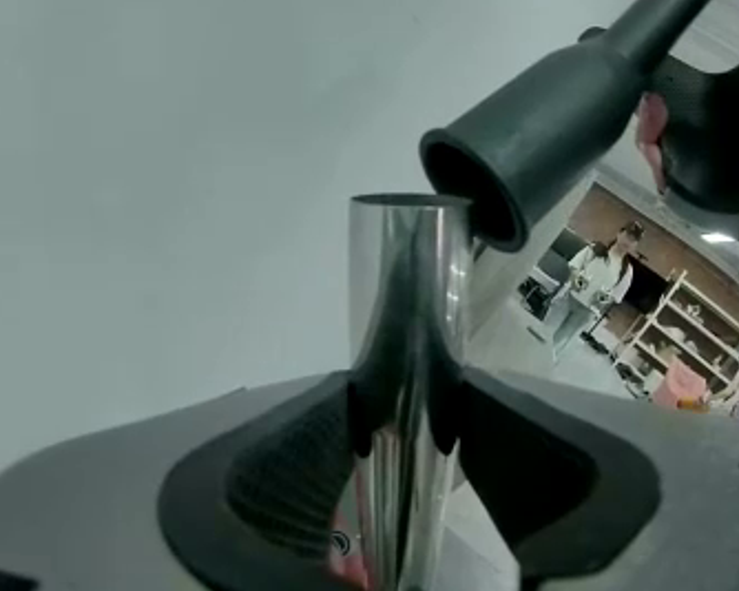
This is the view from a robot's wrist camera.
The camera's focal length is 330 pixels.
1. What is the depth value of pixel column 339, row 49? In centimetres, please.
20.0 cm
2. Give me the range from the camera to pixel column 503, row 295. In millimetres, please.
849 mm
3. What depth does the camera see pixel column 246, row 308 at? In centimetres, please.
35.6 cm
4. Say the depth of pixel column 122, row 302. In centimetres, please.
23.2 cm
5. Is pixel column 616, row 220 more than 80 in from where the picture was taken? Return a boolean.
true
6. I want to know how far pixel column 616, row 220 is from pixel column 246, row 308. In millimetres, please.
5968 mm
